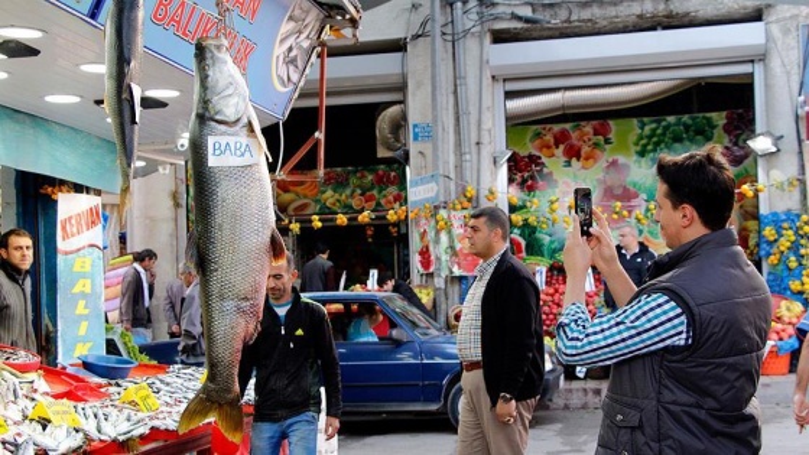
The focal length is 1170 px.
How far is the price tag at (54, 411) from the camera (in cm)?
569.7
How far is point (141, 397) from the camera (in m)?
6.547
